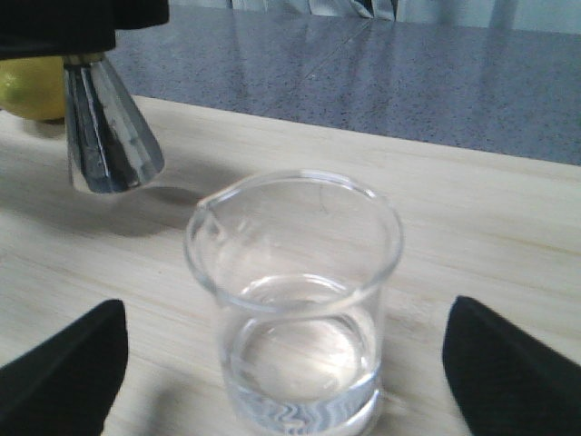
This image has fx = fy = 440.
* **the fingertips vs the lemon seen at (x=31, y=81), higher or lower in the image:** lower
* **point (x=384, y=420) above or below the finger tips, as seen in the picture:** below
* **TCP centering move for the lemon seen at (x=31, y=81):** 0.150 m to the left, then 0.049 m up
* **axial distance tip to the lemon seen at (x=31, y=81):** 0.173 m
